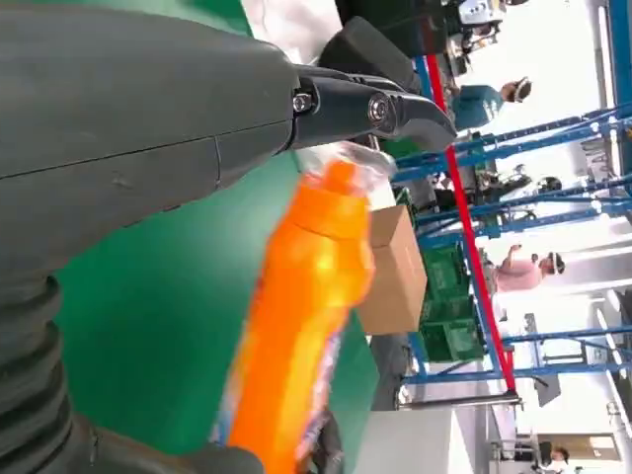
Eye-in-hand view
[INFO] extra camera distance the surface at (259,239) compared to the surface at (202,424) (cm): 15.0
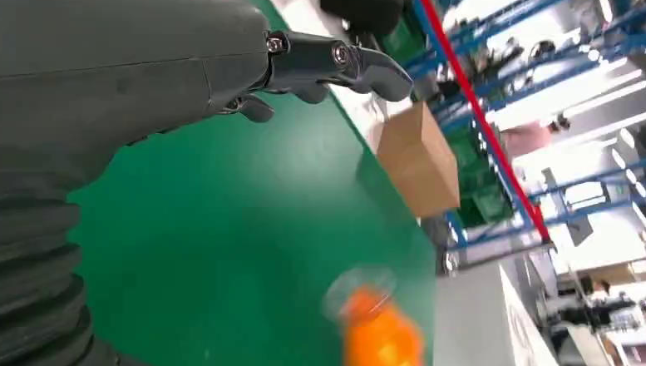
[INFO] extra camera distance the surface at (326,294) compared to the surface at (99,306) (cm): 23.9
